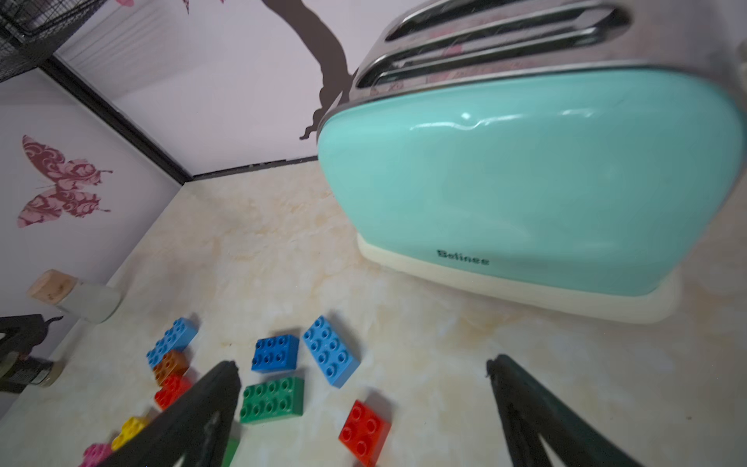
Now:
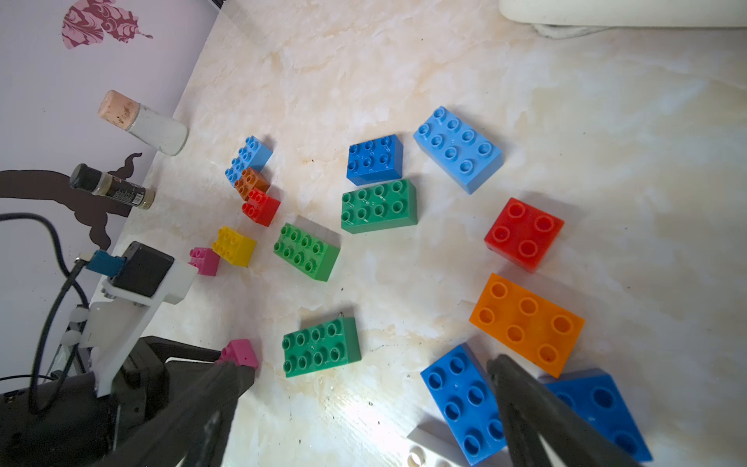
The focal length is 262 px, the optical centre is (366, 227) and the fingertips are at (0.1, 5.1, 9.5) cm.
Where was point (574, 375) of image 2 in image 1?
out of view
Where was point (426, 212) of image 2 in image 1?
[310, 404]
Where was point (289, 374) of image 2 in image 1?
out of view
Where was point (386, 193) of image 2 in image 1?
[277, 389]
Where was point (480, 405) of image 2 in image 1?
out of view
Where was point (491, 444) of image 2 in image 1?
out of view
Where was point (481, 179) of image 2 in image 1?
[343, 379]
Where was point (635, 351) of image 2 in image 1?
out of view
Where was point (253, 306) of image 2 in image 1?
out of view
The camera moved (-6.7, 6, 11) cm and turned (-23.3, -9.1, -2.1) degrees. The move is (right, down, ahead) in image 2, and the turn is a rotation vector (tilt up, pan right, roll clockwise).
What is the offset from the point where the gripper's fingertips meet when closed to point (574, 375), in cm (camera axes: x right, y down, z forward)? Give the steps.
In image 1: out of view, so can't triangulate
Estimated depth: about 14.0 cm
Right of the camera: about 11.1 cm
Down from the camera: about 7.4 cm
Offset = (right, down, depth) - fingertips = (11.1, 7.4, 14.0) - (0.1, 5.1, 9.5) = (11.0, 2.3, 4.5) cm
Would closing now pinch that exact spot? no
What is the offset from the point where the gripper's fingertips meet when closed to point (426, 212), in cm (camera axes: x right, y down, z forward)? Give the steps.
In image 1: (310, 404)
Lens distortion: small
With the camera's turn undone = (310, 404) rotated by (23.3, 9.1, 2.1) degrees = (355, 274)
Disparity in x = 355 - 426 = -71 px
Pixels from centre = 355 - 366 = -11 px
Depth = (focal length * move right - pixels from centre * move ahead) / disparity = (262 * (-6.7) - (-11) * 11) / (-71) = (-1755.4 - (-121)) / (-71) = -1634.4 / (-71) = 23.0 cm
Right of the camera = (x - centre x) * depth / focal length = (426 - 366) * 23.0 / 262 = 5.3 cm
Down from the camera = (y - centre y) * depth / focal length = (212 - 227) * 23.0 / 262 = -1.3 cm
Offset = (right, down, depth) - fingertips = (5.3, -1.3, 23.0) - (0.1, 5.1, 9.5) = (5.2, -6.4, 13.5) cm
Would closing now pinch that exact spot? no
